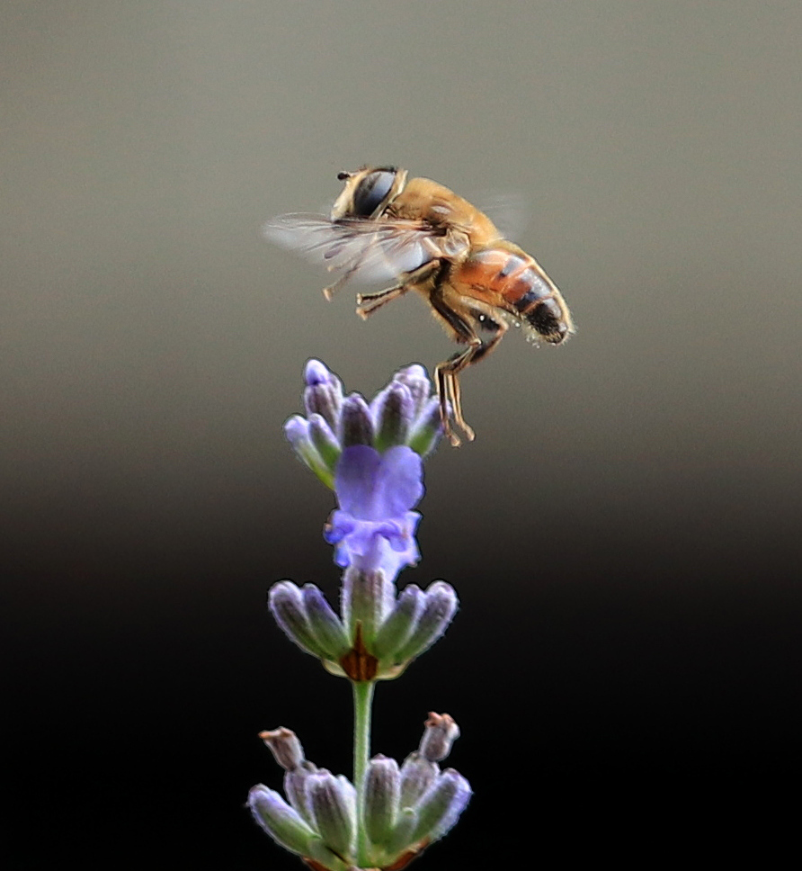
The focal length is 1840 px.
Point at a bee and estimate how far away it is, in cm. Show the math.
Pixel: (432, 266)
Endpoints: (280, 215), (561, 342)
Span in the image = sqrt((561 - 280)^2 + (342 - 215)^2) = 308 px
Physical span: about 1.8 cm
Distance = focal length * physical span / span in the image = 1840 * 1.8 / 308 = 10.8 cm
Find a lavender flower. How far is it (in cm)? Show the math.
Pixel: (367, 630)
Endpoints: (360, 867), (396, 374)
Span in the image = sqrt((396 - 360)^2 + (867 - 374)^2) = 494 px
Physical span: about 2.5 cm
Distance = focal length * physical span / span in the image = 1840 * 2.5 / 494 = 9.3 cm
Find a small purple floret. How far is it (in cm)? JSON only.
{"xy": [377, 508], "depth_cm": 9.1}
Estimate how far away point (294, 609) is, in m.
0.09
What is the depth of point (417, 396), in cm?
9.6
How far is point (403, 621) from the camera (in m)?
0.09
